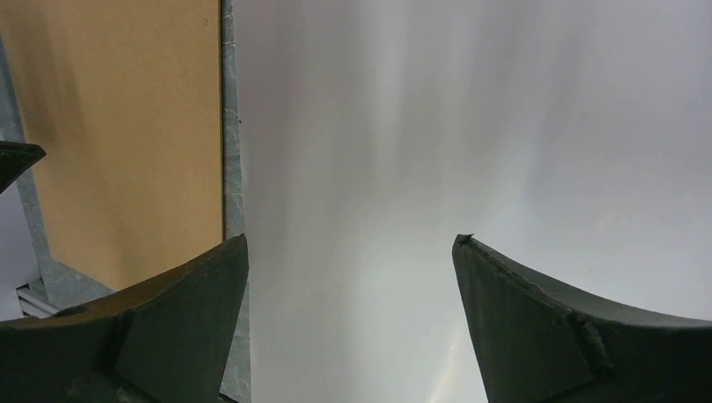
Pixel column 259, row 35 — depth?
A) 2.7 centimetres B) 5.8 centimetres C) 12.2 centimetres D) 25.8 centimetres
D
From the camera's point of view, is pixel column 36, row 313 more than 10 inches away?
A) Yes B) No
A
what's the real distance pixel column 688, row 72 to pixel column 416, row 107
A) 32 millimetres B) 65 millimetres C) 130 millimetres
C
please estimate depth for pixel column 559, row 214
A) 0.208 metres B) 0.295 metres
A
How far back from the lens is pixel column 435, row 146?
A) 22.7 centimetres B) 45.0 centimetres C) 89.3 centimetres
A
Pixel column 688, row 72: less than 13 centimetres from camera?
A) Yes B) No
B
